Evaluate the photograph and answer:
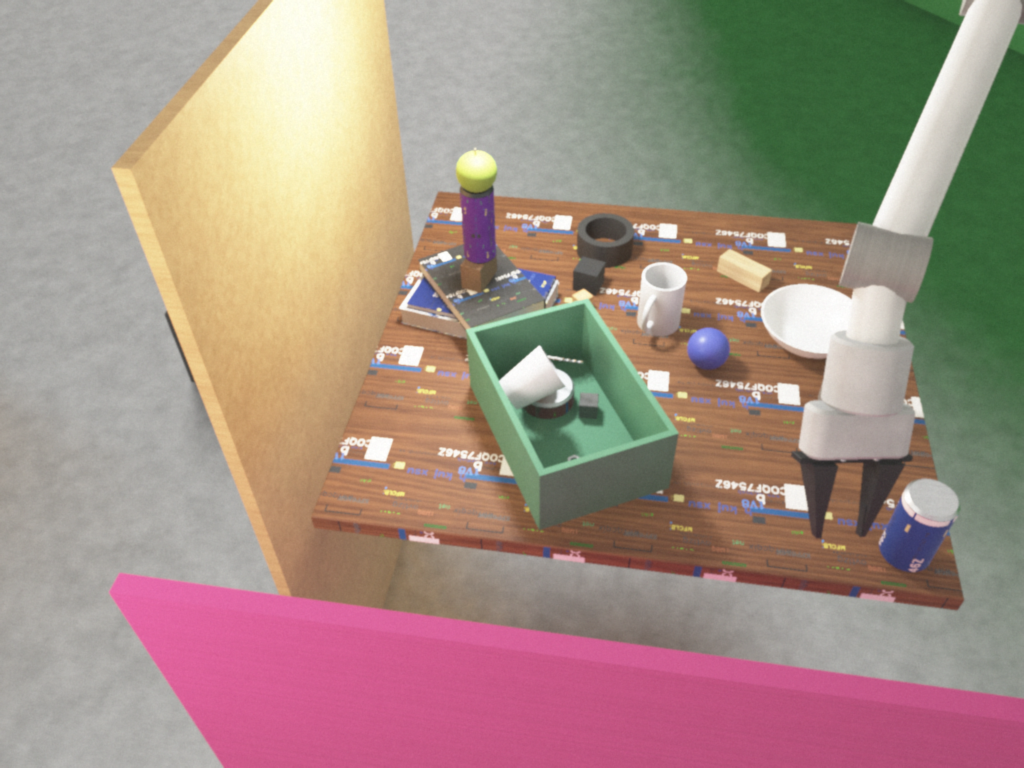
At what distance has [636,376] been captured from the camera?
4.095 feet

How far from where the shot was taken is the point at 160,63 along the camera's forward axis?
3.899m

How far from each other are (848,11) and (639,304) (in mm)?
3423

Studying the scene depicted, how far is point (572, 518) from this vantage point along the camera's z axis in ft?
4.009

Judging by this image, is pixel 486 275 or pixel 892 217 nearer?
pixel 892 217

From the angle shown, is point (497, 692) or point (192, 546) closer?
point (497, 692)

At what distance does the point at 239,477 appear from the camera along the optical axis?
117.6 centimetres

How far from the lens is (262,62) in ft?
3.582

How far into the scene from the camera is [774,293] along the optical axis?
148.0 cm

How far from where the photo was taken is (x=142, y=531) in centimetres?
214.5

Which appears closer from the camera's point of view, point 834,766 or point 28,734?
point 834,766

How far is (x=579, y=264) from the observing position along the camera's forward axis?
1.550 metres

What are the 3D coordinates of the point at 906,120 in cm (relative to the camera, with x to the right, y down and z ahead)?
(154.9, -103.4, 344.5)

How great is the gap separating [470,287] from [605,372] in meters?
0.279

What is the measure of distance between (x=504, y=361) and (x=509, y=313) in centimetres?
9.2

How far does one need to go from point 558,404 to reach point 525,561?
0.834 m

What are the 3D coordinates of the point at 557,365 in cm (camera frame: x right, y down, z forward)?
(7.4, -3.0, 143.3)
